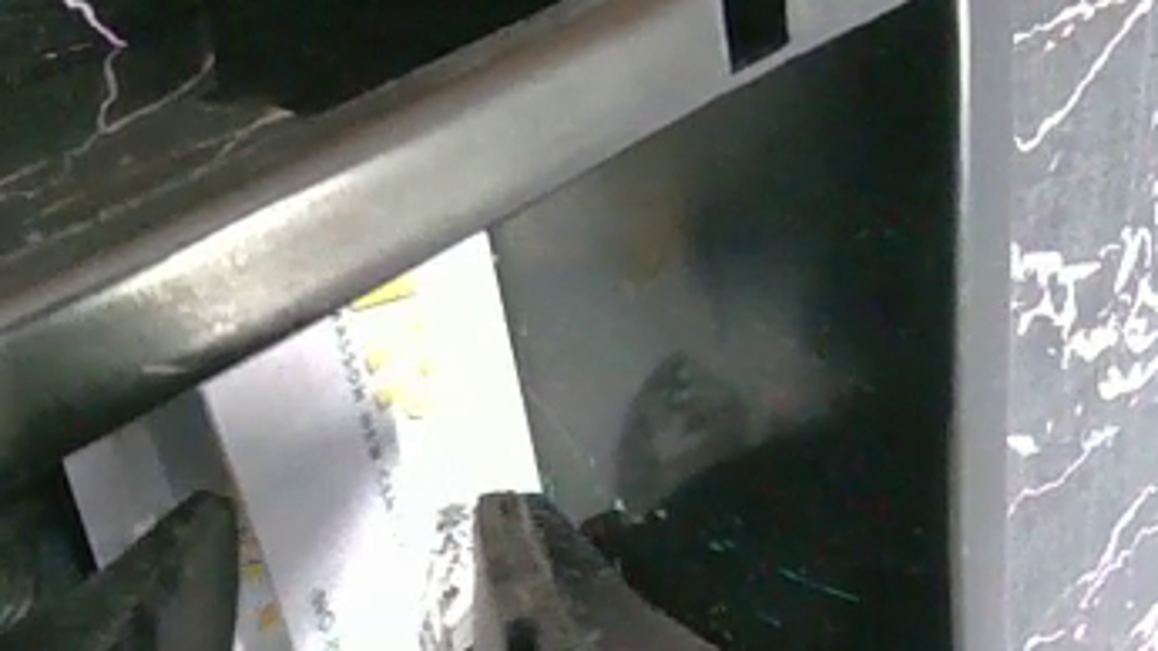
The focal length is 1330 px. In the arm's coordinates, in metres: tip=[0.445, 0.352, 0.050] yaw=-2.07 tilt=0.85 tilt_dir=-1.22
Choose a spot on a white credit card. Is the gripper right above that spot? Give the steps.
White credit card: at (367, 431)
Spot straight below the gripper: (302, 483)
Error right in the image ≈ 0.011 m
Error up in the image ≈ 0.004 m
Image right, in the arm's axes = (cos(yaw), sin(yaw)) = (cos(-2.07), sin(-2.07)) = (-0.479, -0.878)
Image up, in the arm's axes = (-sin(yaw), cos(yaw)) = (0.878, -0.479)
Move = error right · image right + error up · image up = 0.011 · (-0.479, -0.878) + 0.004 · (0.878, -0.479) = (-0.002, -0.012) m
Target = tip + move = (0.445, 0.352) + (-0.002, -0.012) = (0.443, 0.340) m
Distance to move = √((-0.002)² + (-0.012)²) = 0.012 m
Lined up (within 0.02 m)? 0.012 < 0.02, so yes
